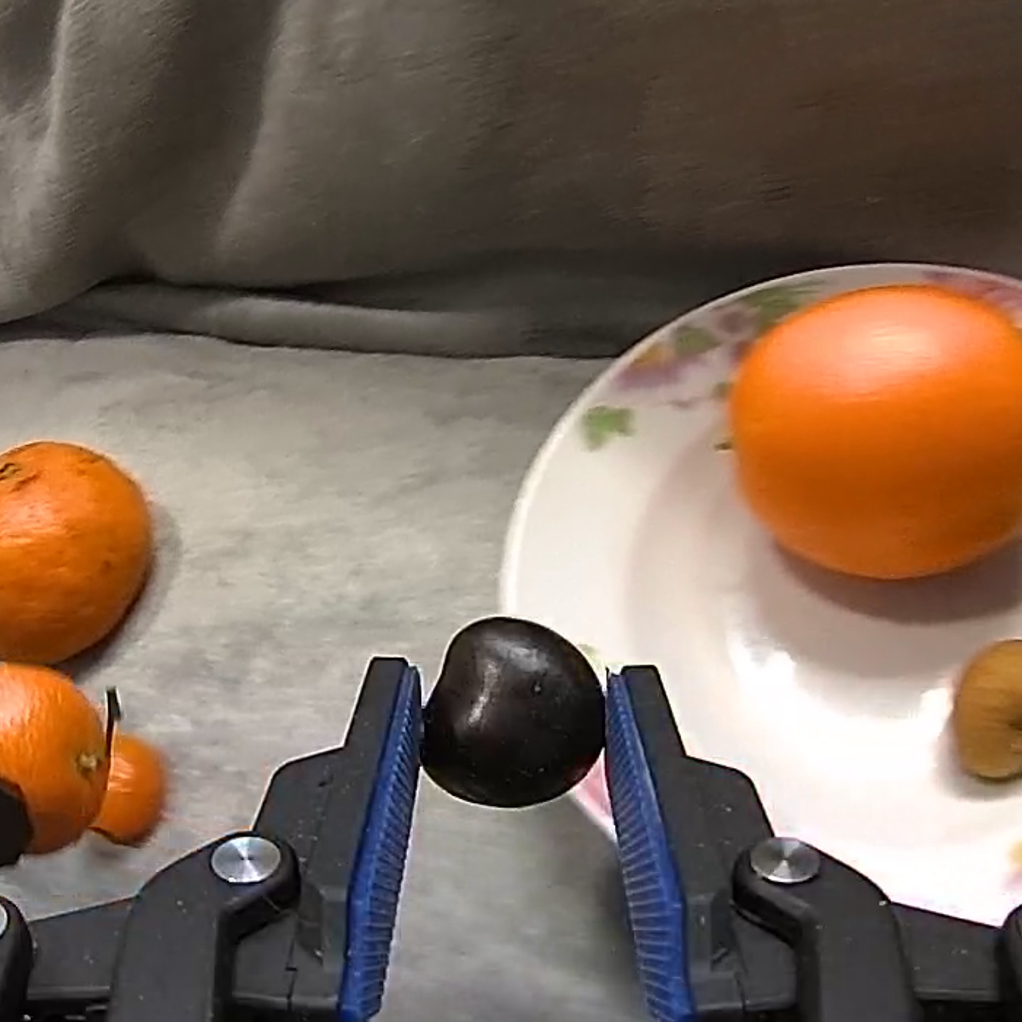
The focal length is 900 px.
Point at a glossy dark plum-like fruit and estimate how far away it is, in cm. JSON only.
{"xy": [509, 732], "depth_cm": 11.7}
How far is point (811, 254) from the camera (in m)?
0.237
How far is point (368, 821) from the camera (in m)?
0.086
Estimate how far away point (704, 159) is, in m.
0.221
